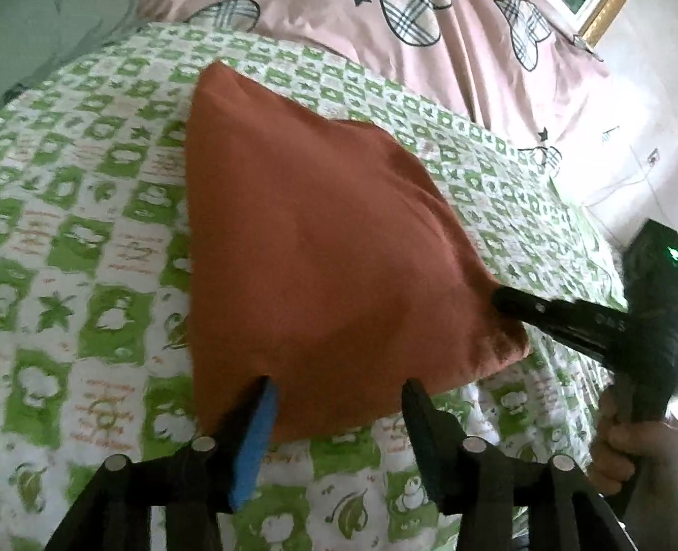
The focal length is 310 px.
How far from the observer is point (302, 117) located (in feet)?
0.901

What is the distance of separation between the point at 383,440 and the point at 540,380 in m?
0.176

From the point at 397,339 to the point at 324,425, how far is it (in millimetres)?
61

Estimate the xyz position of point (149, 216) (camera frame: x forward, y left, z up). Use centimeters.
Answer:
(18.1, 12.7, 4.3)

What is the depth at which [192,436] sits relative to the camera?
116 millimetres

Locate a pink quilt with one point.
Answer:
(396,29)

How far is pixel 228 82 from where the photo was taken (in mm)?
234

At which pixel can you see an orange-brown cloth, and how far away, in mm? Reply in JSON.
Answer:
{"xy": [315, 246], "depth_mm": 171}

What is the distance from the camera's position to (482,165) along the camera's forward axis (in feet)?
1.600

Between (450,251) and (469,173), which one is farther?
(469,173)

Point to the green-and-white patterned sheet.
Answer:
(66, 246)

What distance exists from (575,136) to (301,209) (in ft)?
3.033

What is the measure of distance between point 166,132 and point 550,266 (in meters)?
0.510

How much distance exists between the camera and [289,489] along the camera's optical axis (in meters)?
0.120

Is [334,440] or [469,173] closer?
[334,440]

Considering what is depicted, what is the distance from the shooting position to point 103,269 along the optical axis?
145 mm

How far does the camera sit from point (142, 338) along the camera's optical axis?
0.135m

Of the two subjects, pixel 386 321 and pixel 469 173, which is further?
pixel 469 173

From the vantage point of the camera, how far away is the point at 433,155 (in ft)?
1.489

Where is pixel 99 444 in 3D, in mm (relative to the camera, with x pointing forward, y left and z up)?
(93, 106, -71)
